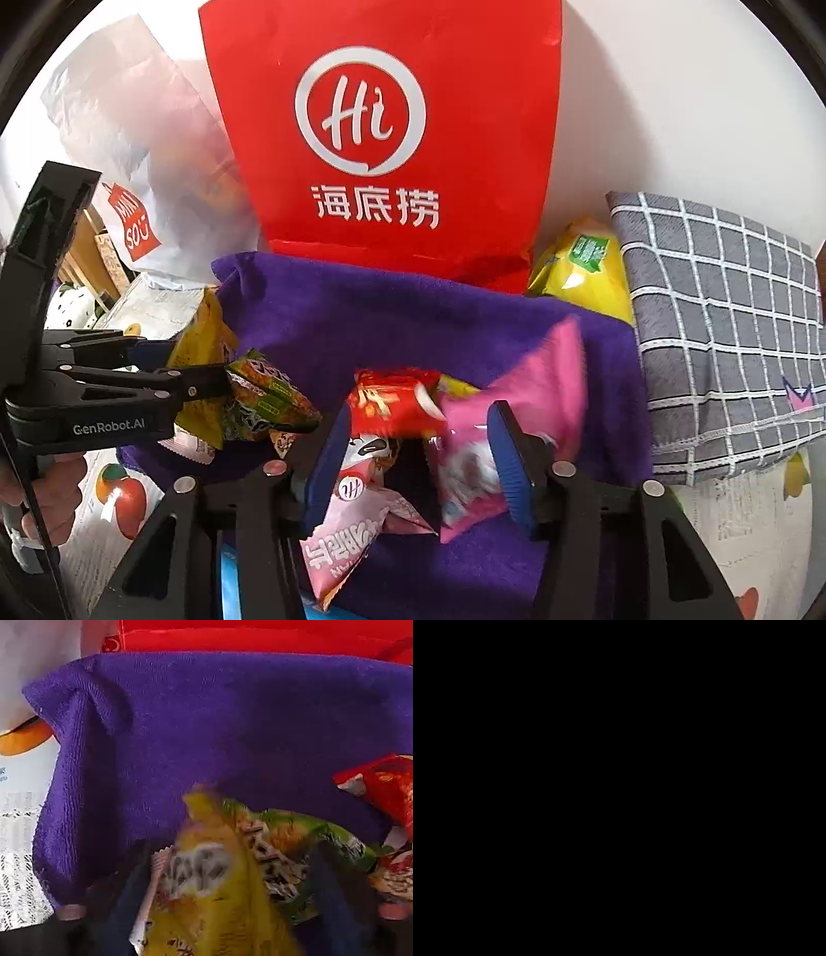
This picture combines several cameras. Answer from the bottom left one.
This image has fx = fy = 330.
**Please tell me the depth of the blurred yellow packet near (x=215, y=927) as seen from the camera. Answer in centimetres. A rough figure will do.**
10 centimetres from the camera.

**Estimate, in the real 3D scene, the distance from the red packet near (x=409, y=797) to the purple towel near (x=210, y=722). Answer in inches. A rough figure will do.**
Roughly 5 inches.

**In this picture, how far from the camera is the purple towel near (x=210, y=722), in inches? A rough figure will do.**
8 inches or so.

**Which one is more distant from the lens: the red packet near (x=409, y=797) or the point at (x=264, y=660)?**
The point at (x=264, y=660) is more distant.

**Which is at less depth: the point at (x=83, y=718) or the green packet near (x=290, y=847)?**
The green packet near (x=290, y=847) is nearer.

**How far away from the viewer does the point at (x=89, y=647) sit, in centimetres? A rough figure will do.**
Approximately 18 centimetres.

